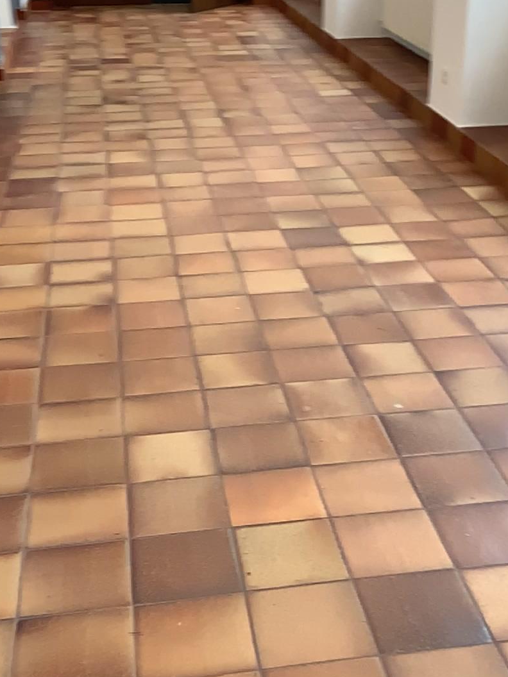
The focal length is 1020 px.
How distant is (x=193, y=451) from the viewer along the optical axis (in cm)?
285

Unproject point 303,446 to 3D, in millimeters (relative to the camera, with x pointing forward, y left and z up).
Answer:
(2856, -141, -305)

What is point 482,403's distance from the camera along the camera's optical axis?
308 centimetres

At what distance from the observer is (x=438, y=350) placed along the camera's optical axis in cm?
342

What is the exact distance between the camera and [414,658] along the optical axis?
6.77 feet

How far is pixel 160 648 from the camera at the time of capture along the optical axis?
2.11 meters

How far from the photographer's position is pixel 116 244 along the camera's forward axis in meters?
4.46

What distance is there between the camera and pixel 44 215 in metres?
4.82

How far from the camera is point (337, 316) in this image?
3694 millimetres

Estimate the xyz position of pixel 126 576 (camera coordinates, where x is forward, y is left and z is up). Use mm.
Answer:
(2343, 297, -551)

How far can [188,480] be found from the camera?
2.71m

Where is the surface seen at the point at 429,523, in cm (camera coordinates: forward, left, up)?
(251, -44, -46)

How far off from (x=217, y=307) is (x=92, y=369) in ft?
2.10
